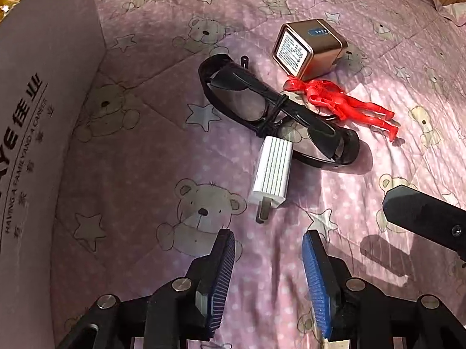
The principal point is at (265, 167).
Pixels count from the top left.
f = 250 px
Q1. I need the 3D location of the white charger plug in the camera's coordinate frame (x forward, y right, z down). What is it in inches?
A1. (6.6, 0.1, 0.1)

